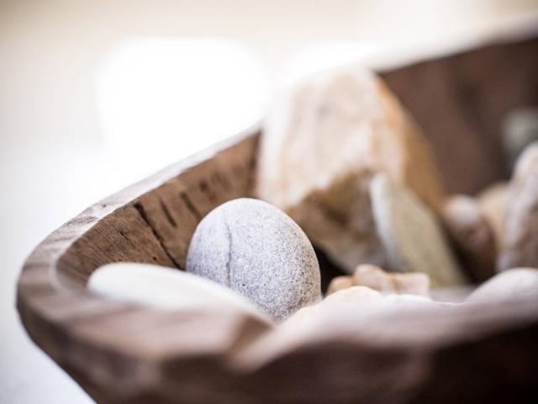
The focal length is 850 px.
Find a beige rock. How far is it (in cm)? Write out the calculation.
Location: (341, 161)
Endpoints: (338, 71), (350, 272)
Size in the image = √((350 − 338)² + (272 − 71)²) = 201 px
Actual size ≈ 11.0 cm
Distance from the camera = focal length × actual size ÷ size in the image = 850 × 11.0 ÷ 201 = 46.5 cm
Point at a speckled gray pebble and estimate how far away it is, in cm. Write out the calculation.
Location: (257, 257)
Endpoints: (200, 223), (319, 294)
Size in the image = √((319 − 200)² + (294 − 223)²) = 139 px
Actual size ≈ 5.0 cm
Distance from the camera = focal length × actual size ÷ size in the image = 850 × 5.0 ÷ 139 = 30.6 cm
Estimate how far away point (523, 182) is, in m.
0.43
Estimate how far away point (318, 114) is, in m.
0.49
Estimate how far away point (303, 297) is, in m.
0.30
